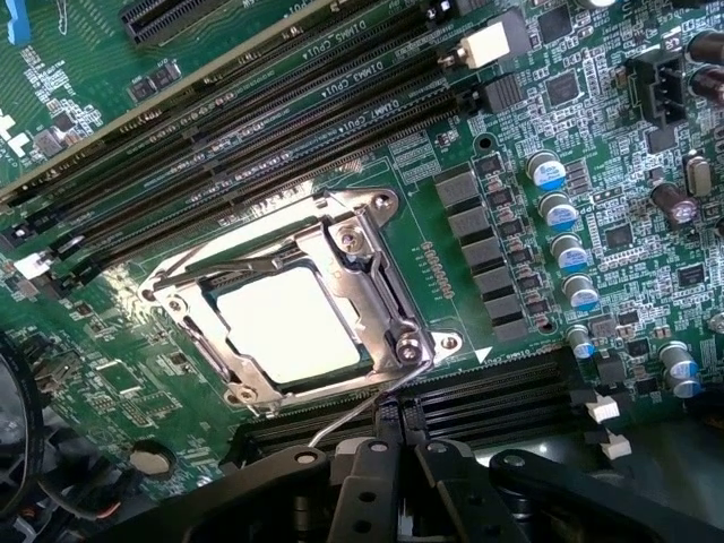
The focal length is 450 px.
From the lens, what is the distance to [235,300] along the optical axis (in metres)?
0.149

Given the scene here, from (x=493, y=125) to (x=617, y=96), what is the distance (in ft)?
0.098

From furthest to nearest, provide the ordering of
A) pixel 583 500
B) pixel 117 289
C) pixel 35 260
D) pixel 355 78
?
1. pixel 117 289
2. pixel 35 260
3. pixel 355 78
4. pixel 583 500

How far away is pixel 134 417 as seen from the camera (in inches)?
8.08

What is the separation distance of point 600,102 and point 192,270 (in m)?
0.131

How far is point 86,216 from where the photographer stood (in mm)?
146

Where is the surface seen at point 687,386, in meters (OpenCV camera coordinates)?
(0.105, 0.035, 0.142)

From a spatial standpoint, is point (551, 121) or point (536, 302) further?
point (536, 302)

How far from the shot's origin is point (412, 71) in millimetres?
110

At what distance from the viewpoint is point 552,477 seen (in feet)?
0.295

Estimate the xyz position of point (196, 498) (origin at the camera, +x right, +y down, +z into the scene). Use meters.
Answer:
(-0.031, 0.042, 0.083)

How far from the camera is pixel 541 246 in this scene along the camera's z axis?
13.2cm

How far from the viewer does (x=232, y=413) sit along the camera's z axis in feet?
0.632

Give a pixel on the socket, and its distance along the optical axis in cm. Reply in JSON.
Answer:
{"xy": [364, 283], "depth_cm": 13.9}

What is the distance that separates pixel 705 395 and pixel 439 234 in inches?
4.38

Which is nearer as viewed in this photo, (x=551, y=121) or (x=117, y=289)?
(x=551, y=121)

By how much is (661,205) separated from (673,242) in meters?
0.018

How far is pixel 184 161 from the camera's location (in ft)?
0.428

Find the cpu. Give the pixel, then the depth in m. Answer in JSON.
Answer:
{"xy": [290, 321], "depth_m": 0.150}
